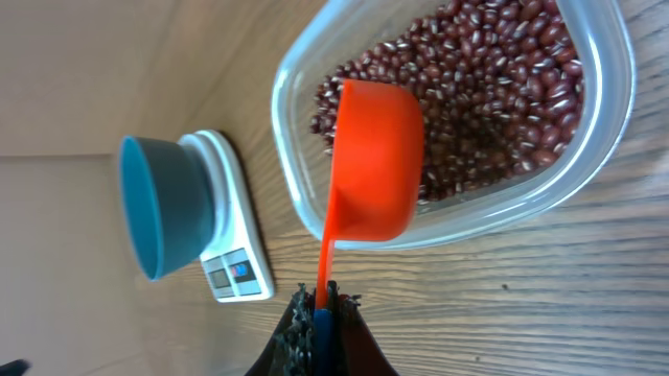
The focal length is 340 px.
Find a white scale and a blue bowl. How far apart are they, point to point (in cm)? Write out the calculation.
White scale: pixel (233, 261), depth ~ 40.6 cm
Blue bowl: pixel (168, 207), depth ~ 32.8 cm
Difference in the image plane ~ 8.1 cm
Depth difference = 40.6 - 32.8 = 7.8 cm
Distance = sqrt(difference in the image plane**2 + depth difference**2) = sqrt(8.1**2 + 7.8**2) = 11.2 cm
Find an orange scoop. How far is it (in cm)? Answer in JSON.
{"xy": [377, 151], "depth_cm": 11.1}
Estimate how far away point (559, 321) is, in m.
0.170
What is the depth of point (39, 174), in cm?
94.1
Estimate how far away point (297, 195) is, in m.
0.200
